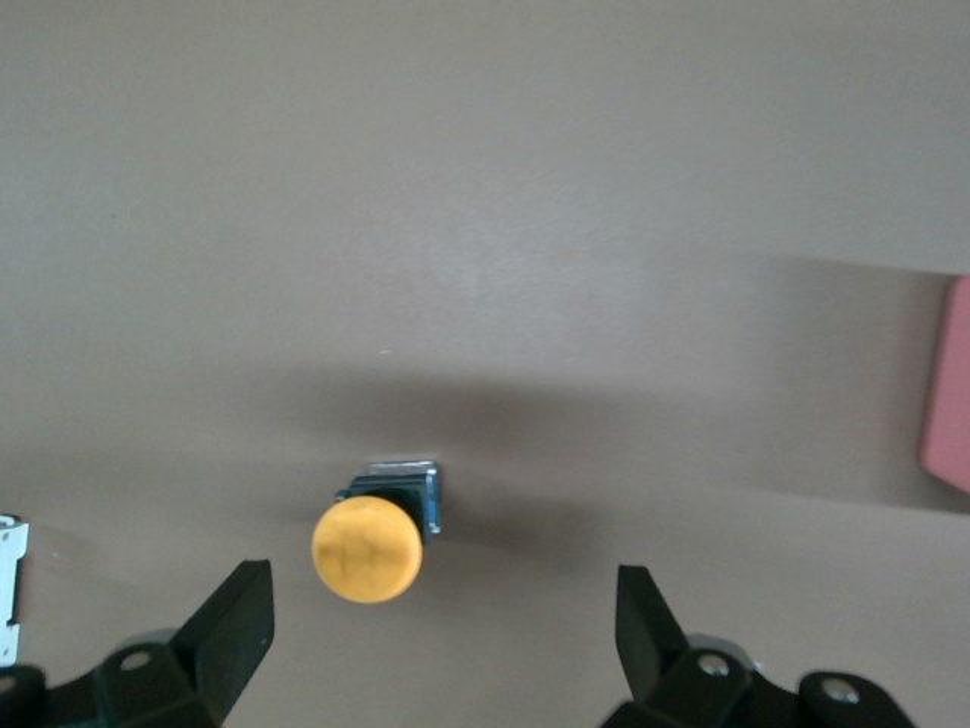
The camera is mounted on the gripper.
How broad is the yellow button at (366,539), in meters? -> 0.039 m.
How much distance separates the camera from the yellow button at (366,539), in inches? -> 8.1 in.
